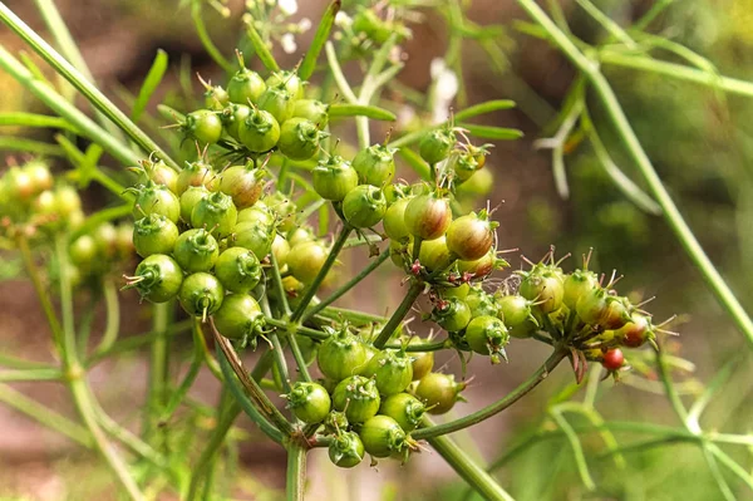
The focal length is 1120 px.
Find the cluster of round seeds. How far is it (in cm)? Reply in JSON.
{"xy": [260, 116], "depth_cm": 10.8}
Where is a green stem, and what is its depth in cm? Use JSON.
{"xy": [496, 404], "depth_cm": 10.9}
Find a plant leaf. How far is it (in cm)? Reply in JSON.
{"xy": [149, 84], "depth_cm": 13.5}
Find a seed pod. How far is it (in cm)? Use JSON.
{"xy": [157, 279], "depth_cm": 10.0}
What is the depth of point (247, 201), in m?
0.106
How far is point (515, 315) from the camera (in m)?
0.108
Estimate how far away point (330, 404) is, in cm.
10.5
